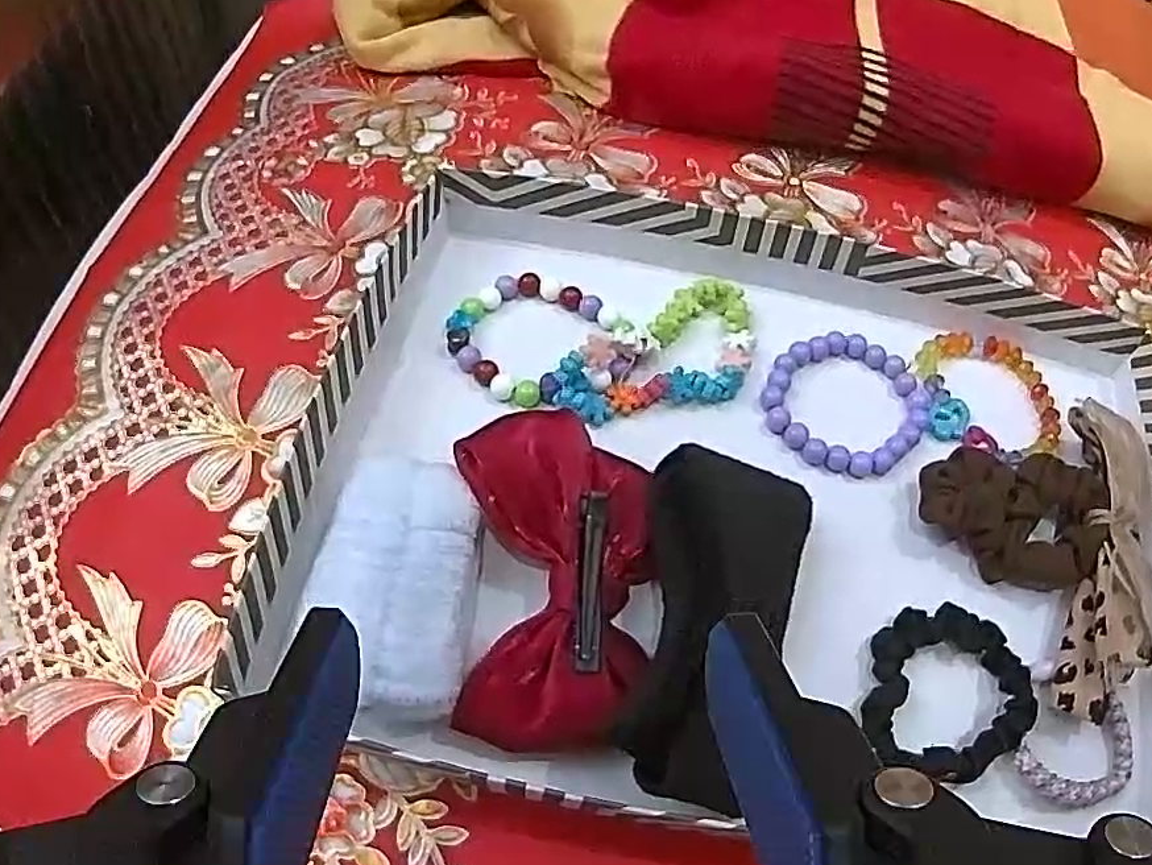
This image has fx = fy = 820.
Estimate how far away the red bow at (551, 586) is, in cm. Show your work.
True size: about 10.6 cm
Opposite edges: (551, 748), (552, 410)
Apparent size = sqrt((552 - 551)^2 + (748 - 410)^2) = 338 px
Depth = focal length * true size / apparent size = 820 * 10.6 / 338 = 25.7 cm
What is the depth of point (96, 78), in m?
0.460
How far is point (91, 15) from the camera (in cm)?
43.3
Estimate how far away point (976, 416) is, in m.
0.302
